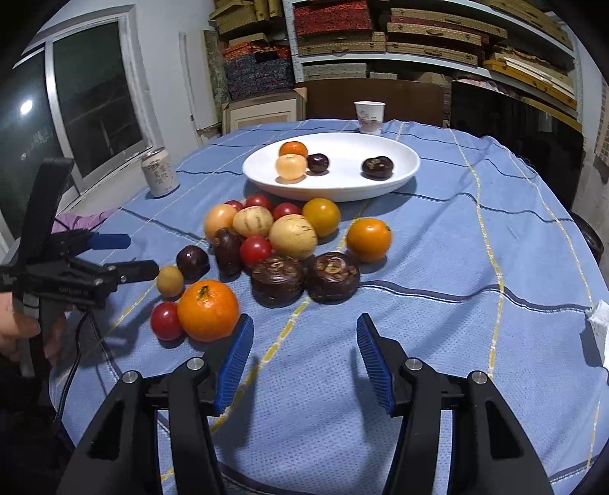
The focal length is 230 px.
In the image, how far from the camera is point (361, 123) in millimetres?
495

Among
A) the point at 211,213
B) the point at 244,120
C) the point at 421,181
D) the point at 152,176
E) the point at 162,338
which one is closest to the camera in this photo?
the point at 162,338

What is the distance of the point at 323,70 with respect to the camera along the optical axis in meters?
1.10

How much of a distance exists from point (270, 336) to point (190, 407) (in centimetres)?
10.6

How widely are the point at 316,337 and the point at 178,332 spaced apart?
10.2 centimetres

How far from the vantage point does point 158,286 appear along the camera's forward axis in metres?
0.18

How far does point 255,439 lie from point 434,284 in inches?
6.72

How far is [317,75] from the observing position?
44.70 inches

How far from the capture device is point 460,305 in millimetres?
149

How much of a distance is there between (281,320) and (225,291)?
0.04 m

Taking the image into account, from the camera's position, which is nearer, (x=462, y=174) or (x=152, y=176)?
(x=462, y=174)

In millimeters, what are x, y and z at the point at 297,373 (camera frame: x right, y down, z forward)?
(-5, 71, 134)

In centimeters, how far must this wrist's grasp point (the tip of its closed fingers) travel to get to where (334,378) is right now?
3.9

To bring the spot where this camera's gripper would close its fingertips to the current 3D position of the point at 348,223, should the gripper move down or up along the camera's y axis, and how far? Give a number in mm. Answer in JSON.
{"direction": "up", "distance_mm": 75}

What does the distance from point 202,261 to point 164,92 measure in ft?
5.06

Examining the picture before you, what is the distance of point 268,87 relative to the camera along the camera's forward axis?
130.4 centimetres

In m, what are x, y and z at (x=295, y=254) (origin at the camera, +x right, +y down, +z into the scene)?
(-0.009, -0.005, 0.194)

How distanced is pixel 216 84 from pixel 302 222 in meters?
1.81

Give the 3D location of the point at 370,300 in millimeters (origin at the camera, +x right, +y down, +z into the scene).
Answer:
(48, 31, 170)

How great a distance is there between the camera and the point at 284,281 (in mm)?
168

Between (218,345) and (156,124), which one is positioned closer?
(218,345)

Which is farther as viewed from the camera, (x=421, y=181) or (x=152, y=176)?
(x=152, y=176)

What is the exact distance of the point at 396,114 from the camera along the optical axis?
108.0 centimetres

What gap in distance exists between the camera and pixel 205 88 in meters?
1.24

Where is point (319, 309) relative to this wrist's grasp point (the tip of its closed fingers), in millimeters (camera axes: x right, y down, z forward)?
(8, 0, 41)

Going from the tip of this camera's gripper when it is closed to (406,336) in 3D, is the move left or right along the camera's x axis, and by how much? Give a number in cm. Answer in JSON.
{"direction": "right", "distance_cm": 6.7}

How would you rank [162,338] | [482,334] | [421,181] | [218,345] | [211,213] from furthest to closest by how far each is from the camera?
[421,181], [211,213], [162,338], [482,334], [218,345]
